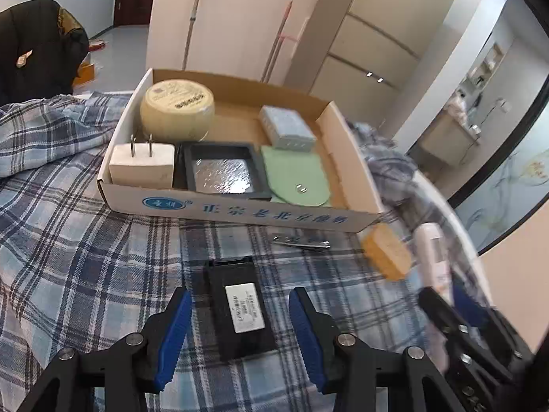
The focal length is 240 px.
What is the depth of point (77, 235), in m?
0.16
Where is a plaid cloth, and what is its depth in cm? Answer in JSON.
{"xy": [43, 240], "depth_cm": 14.6}
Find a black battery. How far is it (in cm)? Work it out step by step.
Position in the image: (239, 311)
Opposite edges: (212, 312), (263, 300)
Apparent size = √((263 − 212)² + (312 − 300)²) = 52 px
Physical size ≈ 3.4 cm
Depth = focal length × physical size ÷ apparent size = 240 × 3.4 ÷ 52 = 15.7 cm
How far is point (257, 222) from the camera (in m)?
0.20
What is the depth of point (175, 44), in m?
1.14
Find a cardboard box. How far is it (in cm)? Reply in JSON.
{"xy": [241, 210], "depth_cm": 18.1}
